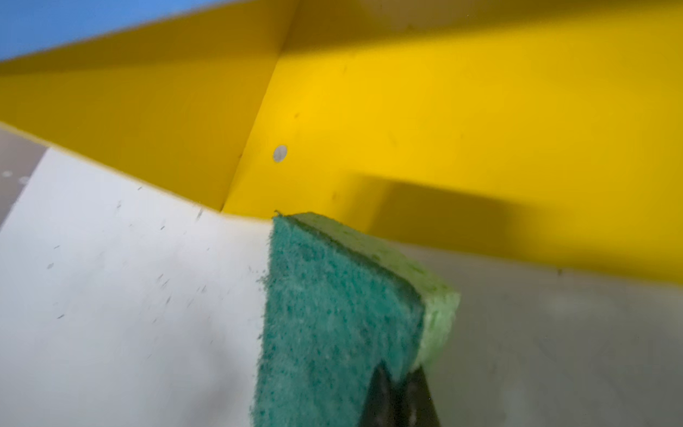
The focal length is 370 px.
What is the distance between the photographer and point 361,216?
0.17 meters

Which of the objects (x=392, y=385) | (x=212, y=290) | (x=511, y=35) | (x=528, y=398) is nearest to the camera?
(x=392, y=385)

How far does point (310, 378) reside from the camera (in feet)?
0.39

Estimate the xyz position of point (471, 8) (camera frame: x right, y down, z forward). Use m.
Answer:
(0.066, -0.097, 0.169)

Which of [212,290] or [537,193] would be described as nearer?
[537,193]

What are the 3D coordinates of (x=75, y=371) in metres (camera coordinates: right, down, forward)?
(-0.164, 0.091, 0.274)

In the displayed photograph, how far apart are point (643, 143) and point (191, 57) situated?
0.21 metres

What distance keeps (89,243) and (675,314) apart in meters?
0.36

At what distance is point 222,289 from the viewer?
0.737ft

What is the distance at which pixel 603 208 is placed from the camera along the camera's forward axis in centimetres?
11.5

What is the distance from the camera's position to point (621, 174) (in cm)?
11.4

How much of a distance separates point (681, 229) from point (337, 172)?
0.457ft

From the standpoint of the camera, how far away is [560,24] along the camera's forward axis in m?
0.14

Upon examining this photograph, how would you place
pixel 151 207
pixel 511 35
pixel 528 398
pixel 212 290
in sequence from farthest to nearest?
pixel 151 207 → pixel 212 290 → pixel 511 35 → pixel 528 398

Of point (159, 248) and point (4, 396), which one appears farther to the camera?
point (4, 396)

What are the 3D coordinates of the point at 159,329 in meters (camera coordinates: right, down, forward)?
(-0.103, 0.062, 0.243)

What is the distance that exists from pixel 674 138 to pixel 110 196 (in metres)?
0.37

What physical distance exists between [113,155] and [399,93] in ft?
0.44

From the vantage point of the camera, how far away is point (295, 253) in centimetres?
12.2

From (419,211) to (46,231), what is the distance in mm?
357

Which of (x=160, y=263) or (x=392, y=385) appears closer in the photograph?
(x=392, y=385)

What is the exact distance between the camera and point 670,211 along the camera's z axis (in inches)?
4.10

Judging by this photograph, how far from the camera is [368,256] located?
103 mm
